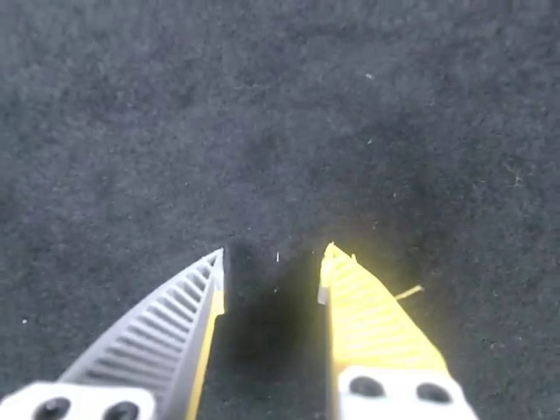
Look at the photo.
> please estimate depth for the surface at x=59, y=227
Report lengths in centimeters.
Approx. 12.4 cm.
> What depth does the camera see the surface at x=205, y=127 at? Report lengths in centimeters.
Approx. 11.9 cm.
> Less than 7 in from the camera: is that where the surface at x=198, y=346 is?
Yes.
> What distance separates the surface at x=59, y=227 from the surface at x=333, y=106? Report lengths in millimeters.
Approx. 92 mm.
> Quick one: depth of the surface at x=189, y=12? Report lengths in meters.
Approx. 0.111 m.
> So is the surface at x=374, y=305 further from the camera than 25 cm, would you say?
No.
